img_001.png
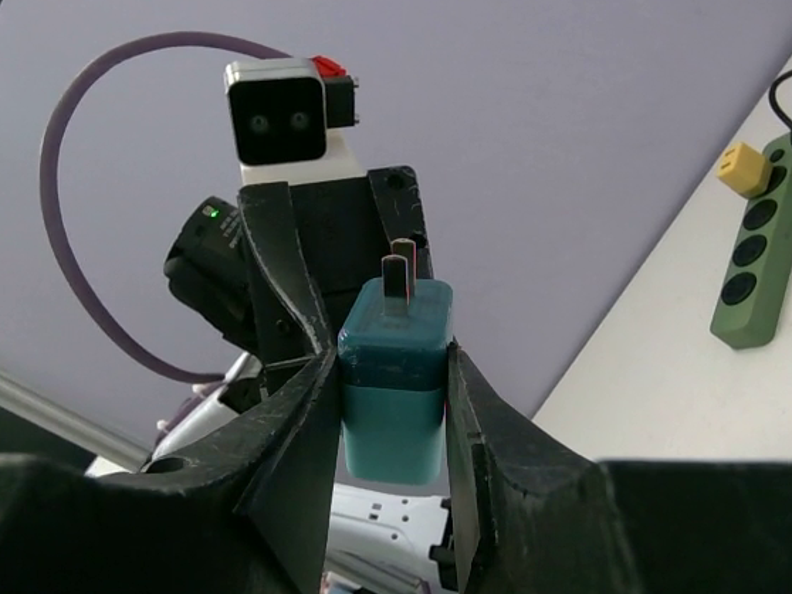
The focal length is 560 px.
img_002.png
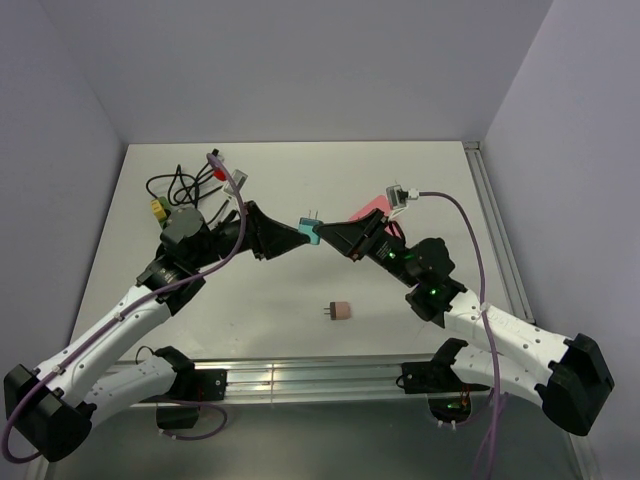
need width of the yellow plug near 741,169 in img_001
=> 5 centimetres
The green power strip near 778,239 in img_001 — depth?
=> 52 centimetres, roughly.
